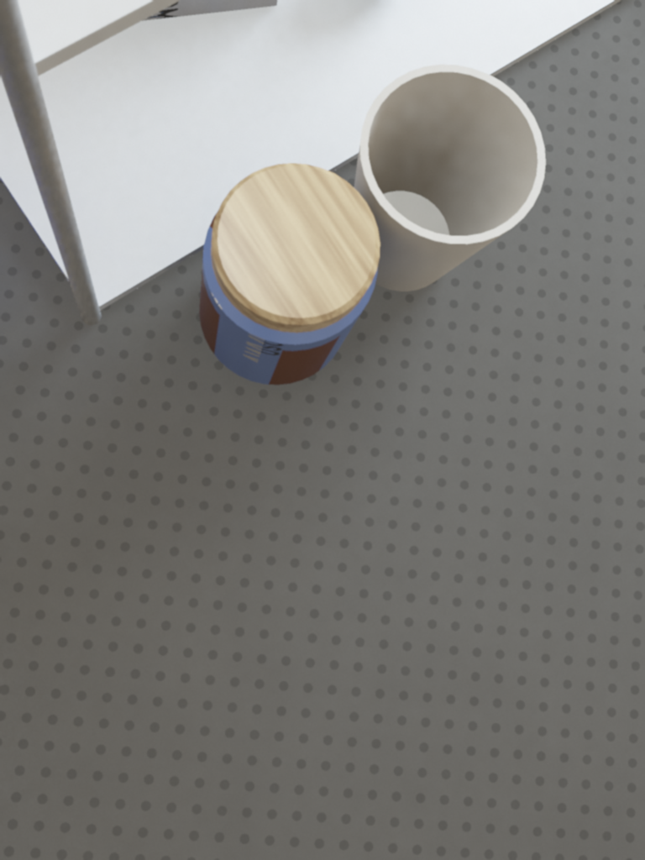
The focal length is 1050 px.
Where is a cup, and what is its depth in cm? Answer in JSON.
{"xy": [445, 170], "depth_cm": 46.2}
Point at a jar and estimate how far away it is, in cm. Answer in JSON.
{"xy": [286, 272], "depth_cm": 37.4}
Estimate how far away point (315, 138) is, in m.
0.483
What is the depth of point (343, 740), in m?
0.446
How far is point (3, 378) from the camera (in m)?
0.452
